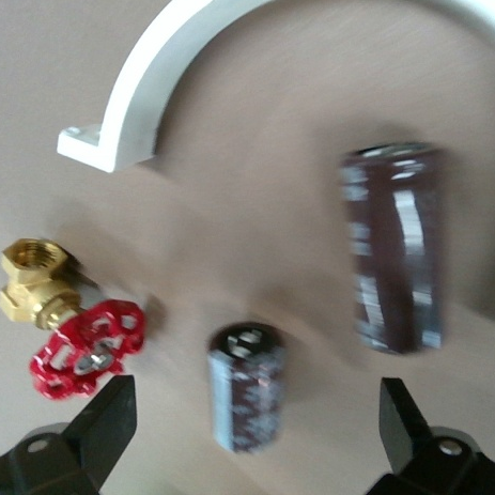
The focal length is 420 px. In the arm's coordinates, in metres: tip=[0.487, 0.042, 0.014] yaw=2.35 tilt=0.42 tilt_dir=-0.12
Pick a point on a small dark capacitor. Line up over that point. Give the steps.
Small dark capacitor: pixel (247, 389)
Going straight down, the gripper lands at: (257, 399)
Error right in the picture ≈ -0.002 m
Error up in the picture ≈ 0.008 m
Picture right, in the arm's axes = (cos(yaw), sin(yaw)) = (cos(2.35), sin(2.35)) = (-0.703, 0.711)
Picture up, in the arm's axes = (-sin(yaw), cos(yaw)) = (-0.711, -0.703)
Move = error right × picture right + error up × picture up = -0.002 × (-0.703, 0.711) + 0.008 × (-0.711, -0.703) = (-0.004, -0.007) m
Target = tip + move = (0.487, 0.042) + (-0.004, -0.007) = (0.483, 0.035) m
Length of the move = √((-0.004)² + (-0.007)²) = 0.008 m
Already lined up (within 0.02 m)? 0.008 < 0.02, so yes
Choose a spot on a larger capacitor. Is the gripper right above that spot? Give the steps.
Larger capacitor: pixel (395, 250)
Going straight down, the gripper lands at: (257, 399)
Error right in the picture ≈ 0.049 m
Error up in the picture ≈ 0.071 m
Picture right, in the arm's axes = (cos(yaw), sin(yaw)) = (cos(2.35), sin(2.35)) = (-0.703, 0.711)
Picture up, in the arm's axes = (-sin(yaw), cos(yaw)) = (-0.711, -0.703)
Move = error right × picture right + error up × picture up = 0.049 × (-0.703, 0.711) + 0.071 × (-0.711, -0.703) = (-0.085, -0.015) m
Target = tip + move = (0.487, 0.042) + (-0.085, -0.015) = (0.402, 0.027) m
Length of the move = √((-0.085)² + (-0.015)²) = 0.086 m
Lined up (within 0.02 m)? 0.086 ≥ 0.02, so no
